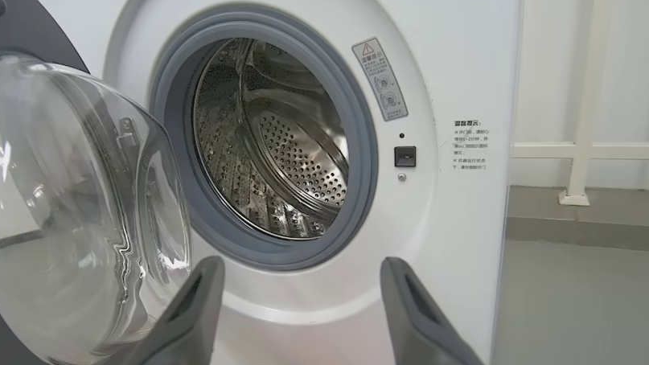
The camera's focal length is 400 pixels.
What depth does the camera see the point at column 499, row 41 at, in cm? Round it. 34 centimetres
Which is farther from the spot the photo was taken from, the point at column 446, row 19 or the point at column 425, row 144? the point at column 425, row 144
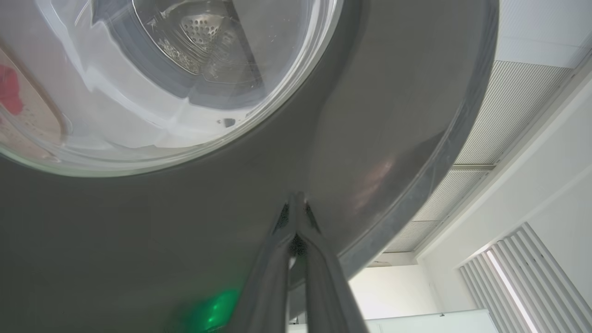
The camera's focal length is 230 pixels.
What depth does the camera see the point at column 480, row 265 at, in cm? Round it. 191 centimetres
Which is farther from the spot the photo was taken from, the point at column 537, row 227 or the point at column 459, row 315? the point at column 537, row 227
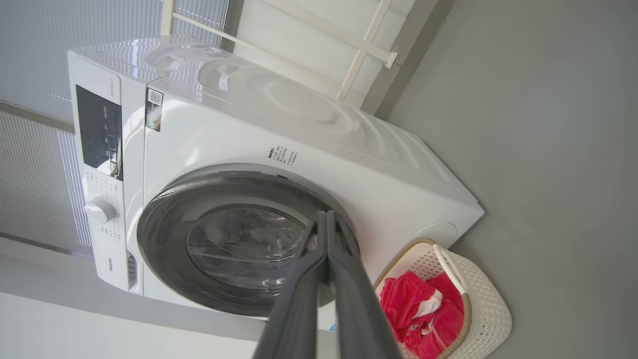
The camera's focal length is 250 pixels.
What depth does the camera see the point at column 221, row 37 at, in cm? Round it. 106 centimetres
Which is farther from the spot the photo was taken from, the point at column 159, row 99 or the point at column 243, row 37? the point at column 243, row 37
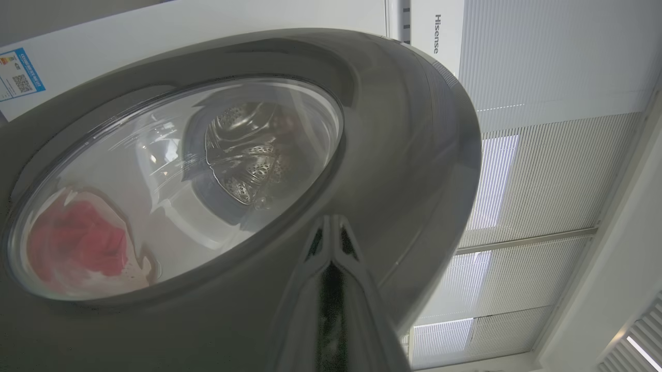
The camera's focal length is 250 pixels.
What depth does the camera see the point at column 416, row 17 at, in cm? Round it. 36 centimetres
